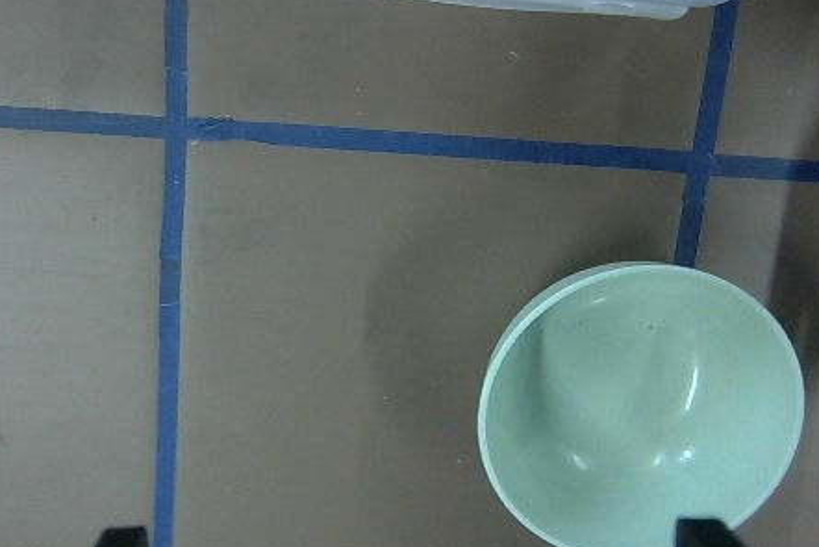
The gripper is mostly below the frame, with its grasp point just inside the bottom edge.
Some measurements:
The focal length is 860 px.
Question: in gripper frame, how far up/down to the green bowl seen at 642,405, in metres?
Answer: 0.054 m down

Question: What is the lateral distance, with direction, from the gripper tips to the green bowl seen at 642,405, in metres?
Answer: 0.130 m right

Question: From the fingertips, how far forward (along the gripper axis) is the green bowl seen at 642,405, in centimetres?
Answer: 24.8 cm

